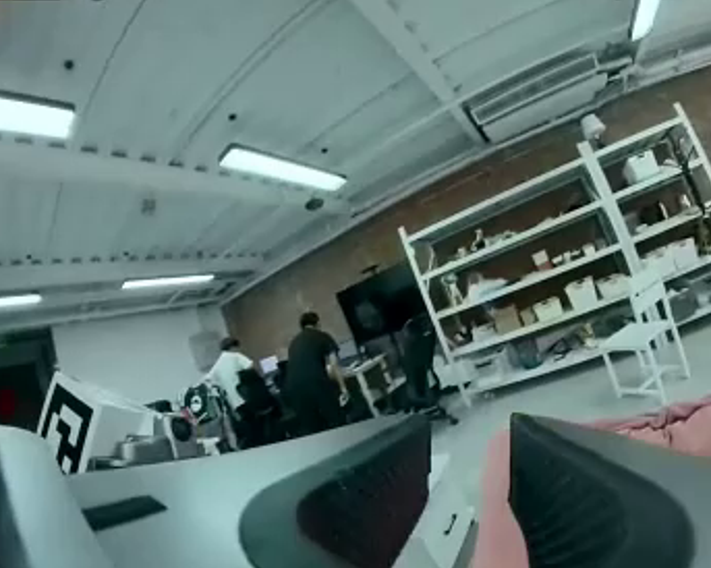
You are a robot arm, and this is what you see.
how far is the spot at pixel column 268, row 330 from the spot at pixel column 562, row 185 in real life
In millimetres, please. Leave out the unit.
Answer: 5342
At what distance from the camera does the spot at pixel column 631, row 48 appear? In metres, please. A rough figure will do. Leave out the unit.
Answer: 1.85
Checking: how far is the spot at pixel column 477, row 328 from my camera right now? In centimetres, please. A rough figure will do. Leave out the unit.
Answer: 333
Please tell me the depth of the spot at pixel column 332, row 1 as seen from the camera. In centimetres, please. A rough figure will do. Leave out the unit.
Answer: 156
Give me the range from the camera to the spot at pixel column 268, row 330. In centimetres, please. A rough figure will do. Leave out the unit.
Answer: 600
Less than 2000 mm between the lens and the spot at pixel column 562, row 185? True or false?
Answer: False.
